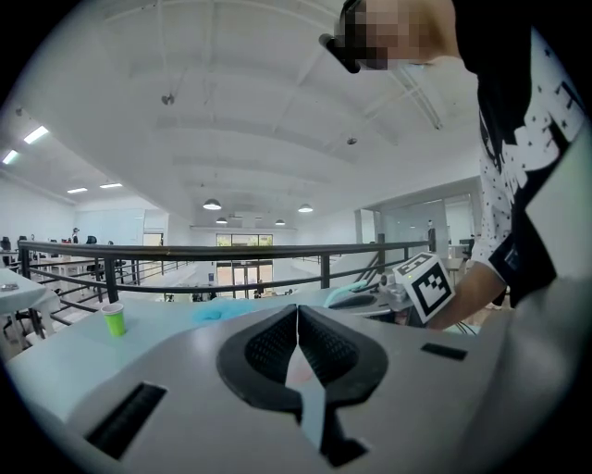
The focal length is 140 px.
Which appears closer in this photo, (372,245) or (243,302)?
(243,302)

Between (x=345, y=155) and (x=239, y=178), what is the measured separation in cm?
385.8

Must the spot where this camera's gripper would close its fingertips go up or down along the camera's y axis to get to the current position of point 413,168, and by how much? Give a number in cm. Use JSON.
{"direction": "up", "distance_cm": 170.4}

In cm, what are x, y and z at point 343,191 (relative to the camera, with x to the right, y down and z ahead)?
(183.6, -163.6, 488.0)

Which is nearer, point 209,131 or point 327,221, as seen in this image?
point 209,131

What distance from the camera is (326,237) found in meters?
6.046

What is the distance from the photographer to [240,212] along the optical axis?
650.4 cm

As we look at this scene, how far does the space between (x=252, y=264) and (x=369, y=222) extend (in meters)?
6.888

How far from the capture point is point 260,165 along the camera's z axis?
4421mm

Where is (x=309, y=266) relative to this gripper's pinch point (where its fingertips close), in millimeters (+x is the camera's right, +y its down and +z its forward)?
(804, 1561, 7087)

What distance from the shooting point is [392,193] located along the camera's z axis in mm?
3243

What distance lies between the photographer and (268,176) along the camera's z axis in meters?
5.015

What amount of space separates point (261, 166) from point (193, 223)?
4.516 meters

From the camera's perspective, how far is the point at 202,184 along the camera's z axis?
15.085ft

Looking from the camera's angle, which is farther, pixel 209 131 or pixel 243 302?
pixel 209 131

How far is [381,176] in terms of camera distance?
3.461m

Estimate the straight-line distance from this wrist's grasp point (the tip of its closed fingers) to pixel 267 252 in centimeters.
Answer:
72.7

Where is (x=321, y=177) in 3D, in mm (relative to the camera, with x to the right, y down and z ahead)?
(1098, -2322, 5291)

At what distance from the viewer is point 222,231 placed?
6340 mm

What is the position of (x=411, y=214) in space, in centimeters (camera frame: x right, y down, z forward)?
(407.2, -73.3, 400.5)

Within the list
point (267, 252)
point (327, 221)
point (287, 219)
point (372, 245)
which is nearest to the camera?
point (267, 252)

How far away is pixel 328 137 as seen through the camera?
3250mm

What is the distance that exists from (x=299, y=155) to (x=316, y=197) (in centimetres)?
266.2

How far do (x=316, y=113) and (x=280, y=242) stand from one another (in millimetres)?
5624

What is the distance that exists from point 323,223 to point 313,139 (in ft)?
11.671

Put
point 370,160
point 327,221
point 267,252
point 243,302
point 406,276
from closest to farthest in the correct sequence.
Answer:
point 406,276 → point 243,302 → point 267,252 → point 370,160 → point 327,221

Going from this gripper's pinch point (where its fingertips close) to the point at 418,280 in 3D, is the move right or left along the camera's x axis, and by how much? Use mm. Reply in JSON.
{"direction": "right", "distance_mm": 150}
